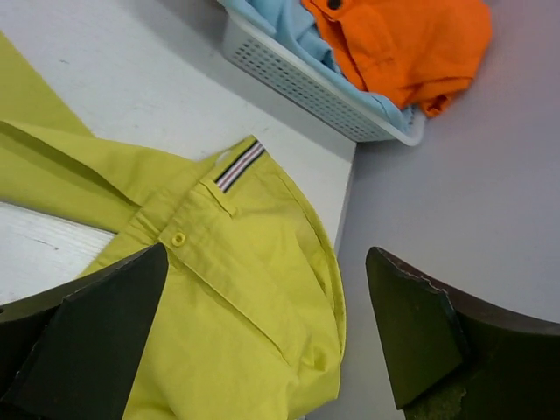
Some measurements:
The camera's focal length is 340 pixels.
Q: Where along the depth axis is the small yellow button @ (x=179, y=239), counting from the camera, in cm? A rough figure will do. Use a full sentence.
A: The small yellow button @ (x=179, y=239) is at a depth of 35 centimetres.
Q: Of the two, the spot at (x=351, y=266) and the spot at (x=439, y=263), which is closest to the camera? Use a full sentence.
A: In this photo, of the spot at (x=351, y=266) and the spot at (x=439, y=263), the one closer to the camera is the spot at (x=439, y=263).
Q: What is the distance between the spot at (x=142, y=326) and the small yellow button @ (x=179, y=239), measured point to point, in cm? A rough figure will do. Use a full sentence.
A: The distance from the spot at (x=142, y=326) to the small yellow button @ (x=179, y=239) is 23 centimetres.
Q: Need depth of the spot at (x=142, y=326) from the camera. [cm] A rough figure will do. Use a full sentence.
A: Along the camera's viewing axis, the spot at (x=142, y=326) is 12 centimetres out.
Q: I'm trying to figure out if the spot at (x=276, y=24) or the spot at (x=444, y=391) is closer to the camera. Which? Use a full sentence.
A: Between the spot at (x=276, y=24) and the spot at (x=444, y=391), the one closer to the camera is the spot at (x=444, y=391).
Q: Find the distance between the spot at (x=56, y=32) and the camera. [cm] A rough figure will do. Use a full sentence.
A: Looking through the camera, the spot at (x=56, y=32) is about 36 centimetres away.
